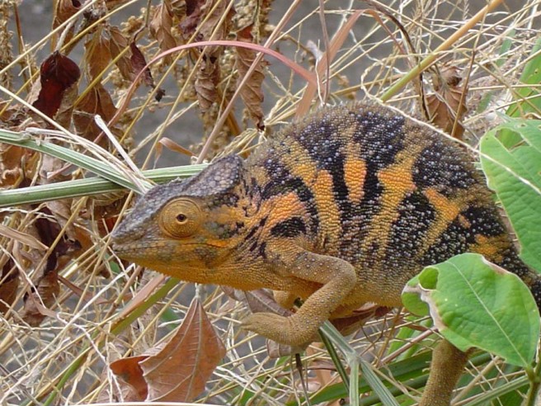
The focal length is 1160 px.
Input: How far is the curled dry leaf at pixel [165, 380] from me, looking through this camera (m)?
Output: Depth: 0.43 m.
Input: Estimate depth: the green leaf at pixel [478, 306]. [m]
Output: About 0.34 m.
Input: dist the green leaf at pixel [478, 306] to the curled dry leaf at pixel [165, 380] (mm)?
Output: Looks like 142 mm.
